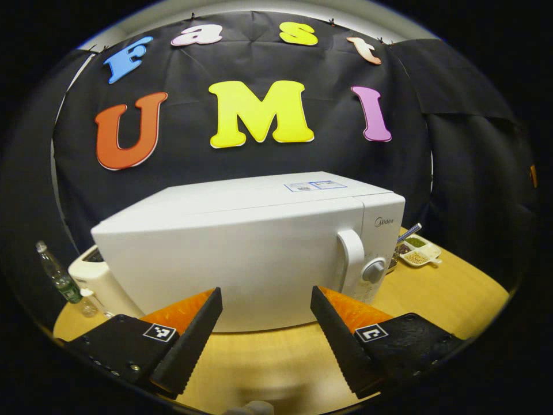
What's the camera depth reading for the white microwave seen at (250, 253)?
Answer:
17.9 cm
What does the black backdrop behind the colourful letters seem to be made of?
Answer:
Black fabric
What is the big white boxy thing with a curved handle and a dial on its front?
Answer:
It is a Midea microwave oven.
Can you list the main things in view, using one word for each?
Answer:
Microwave, letters, table, curtain, bottle, gripper
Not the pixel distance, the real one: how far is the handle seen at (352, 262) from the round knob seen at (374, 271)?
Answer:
7.6 cm
